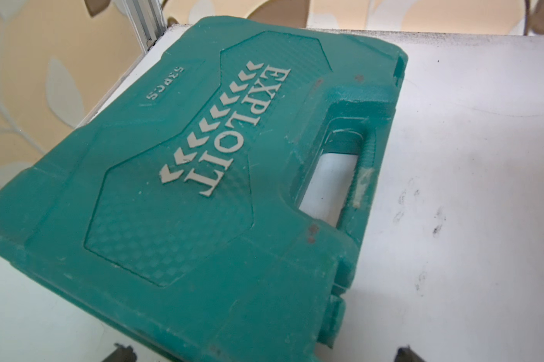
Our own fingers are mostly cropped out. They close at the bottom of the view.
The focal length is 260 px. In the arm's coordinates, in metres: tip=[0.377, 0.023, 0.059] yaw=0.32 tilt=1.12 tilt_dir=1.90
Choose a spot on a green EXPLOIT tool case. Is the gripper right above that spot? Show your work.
Green EXPLOIT tool case: pixel (194, 209)
Spot straight below the gripper: (264, 360)
Error right in the image ~ -0.035 m
Error up in the image ~ 0.064 m
Image right, in the arm's axes = (cos(yaw), sin(yaw)) = (cos(0.32), sin(0.32)) = (0.949, 0.315)
Image up, in the arm's axes = (-sin(yaw), cos(yaw)) = (-0.315, 0.949)
Move = error right * image right + error up * image up = -0.035 * (0.949, 0.315) + 0.064 * (-0.315, 0.949) = (-0.053, 0.050) m
New position = tip + move = (0.377, 0.023) + (-0.053, 0.050) = (0.324, 0.073) m
Length of the move = sqrt((-0.053)**2 + 0.050**2) = 0.073 m
Lined up (within 0.02 m)? 0.073 >= 0.02, so no
